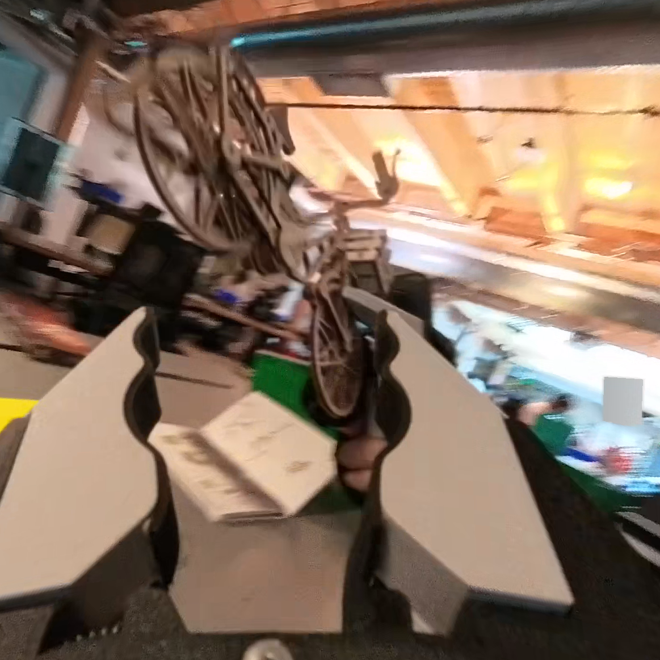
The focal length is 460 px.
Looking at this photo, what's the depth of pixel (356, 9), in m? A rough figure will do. 3.13 meters
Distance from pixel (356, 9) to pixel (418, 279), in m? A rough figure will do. 3.41 meters
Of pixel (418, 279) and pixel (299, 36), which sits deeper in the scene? pixel (299, 36)
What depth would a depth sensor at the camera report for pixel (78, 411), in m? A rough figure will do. 0.09 meters
